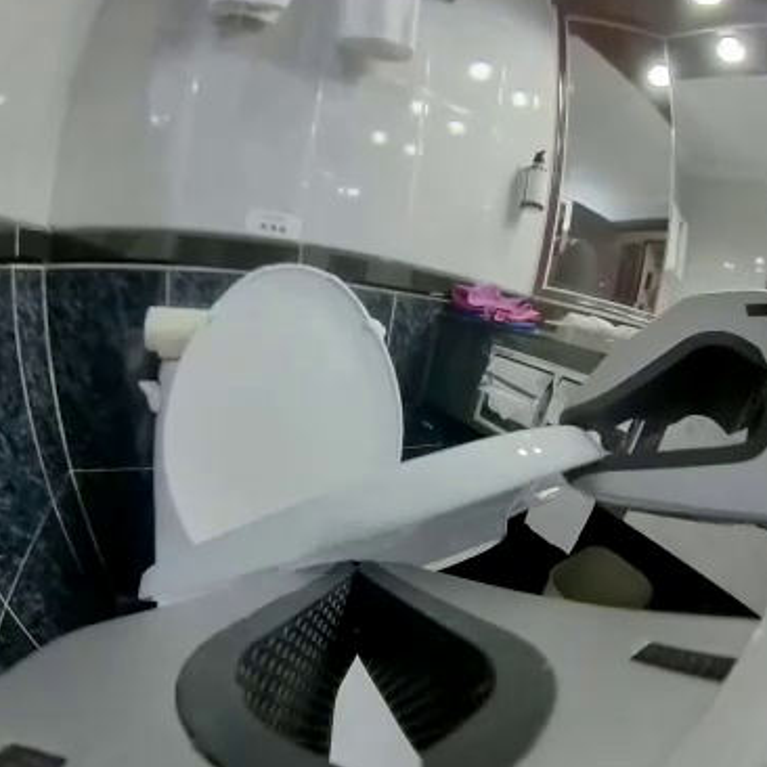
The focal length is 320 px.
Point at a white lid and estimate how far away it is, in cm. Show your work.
Pixel: (281, 407)
Edge pixels: (161, 432), (384, 345)
Apparent size = sqrt((384 - 161)^2 + (432 - 345)^2) = 239 px
True size: about 33.2 cm
Depth = focal length * true size / apparent size = 320 * 33.2 / 239 = 44.5 cm
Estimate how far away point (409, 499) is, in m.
0.09
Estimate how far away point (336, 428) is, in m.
0.47
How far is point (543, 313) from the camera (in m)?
0.86
